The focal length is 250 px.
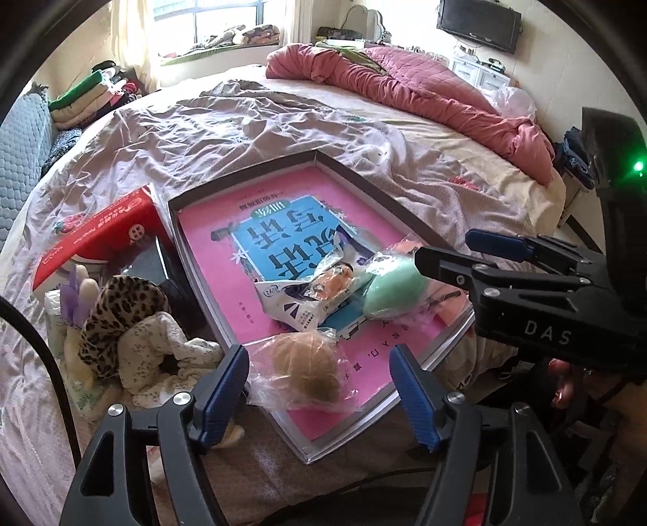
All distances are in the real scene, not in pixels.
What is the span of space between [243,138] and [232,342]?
1.420 ft

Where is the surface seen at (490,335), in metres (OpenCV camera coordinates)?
(0.071, 0.022, 0.085)

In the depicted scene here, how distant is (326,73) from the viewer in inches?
29.06

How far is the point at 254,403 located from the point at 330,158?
0.313 m

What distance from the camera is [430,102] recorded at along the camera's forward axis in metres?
0.559

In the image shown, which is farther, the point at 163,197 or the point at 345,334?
the point at 163,197

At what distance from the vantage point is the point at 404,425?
0.181 meters

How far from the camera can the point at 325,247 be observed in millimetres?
255

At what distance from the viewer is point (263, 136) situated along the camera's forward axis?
0.368 metres

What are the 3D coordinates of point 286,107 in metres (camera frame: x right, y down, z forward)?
(-0.094, -0.476, 0.546)

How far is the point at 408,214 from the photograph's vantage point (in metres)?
0.260

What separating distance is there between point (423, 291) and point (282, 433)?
0.492 feet

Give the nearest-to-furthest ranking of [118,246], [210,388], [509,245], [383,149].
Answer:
[210,388] → [509,245] → [118,246] → [383,149]

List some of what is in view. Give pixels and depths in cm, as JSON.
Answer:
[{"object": "tray", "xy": [242, 177], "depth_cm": 29.8}]

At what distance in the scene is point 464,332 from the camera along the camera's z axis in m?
0.176

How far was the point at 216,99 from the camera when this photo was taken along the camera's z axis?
0.556 m

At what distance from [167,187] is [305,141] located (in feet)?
0.870

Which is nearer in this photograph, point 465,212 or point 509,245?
point 509,245
